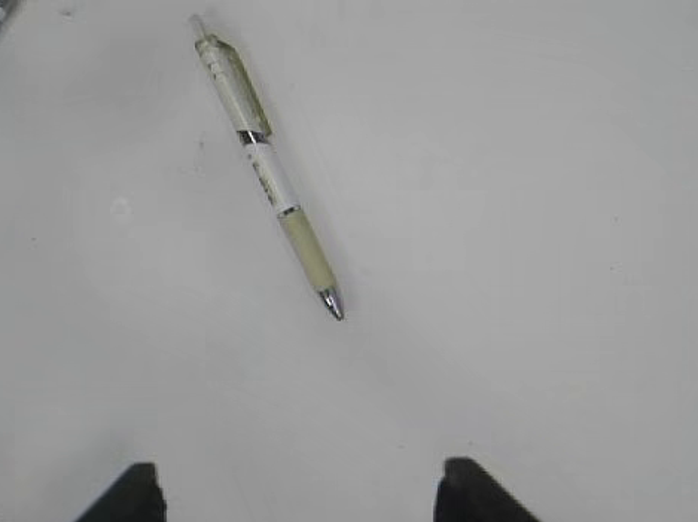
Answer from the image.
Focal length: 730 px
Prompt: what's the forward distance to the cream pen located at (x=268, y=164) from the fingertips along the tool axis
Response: Approximately 22.8 cm

